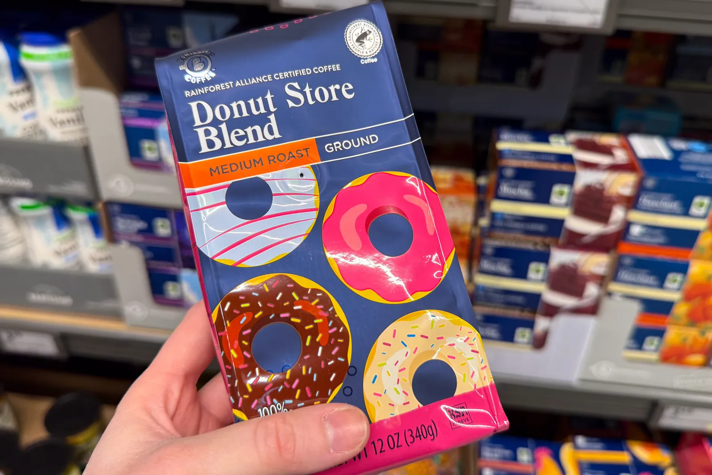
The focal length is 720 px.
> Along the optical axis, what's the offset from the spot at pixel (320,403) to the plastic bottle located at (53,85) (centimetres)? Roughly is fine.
25 centimeters
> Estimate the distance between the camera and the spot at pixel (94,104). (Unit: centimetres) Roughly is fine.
90 centimeters
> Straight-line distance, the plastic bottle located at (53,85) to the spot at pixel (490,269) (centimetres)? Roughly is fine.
61 centimeters
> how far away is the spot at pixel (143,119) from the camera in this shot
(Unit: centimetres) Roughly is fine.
91 centimeters
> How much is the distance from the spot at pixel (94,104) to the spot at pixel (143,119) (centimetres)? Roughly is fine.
6 centimeters
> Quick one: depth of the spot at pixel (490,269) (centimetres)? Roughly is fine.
91 centimeters
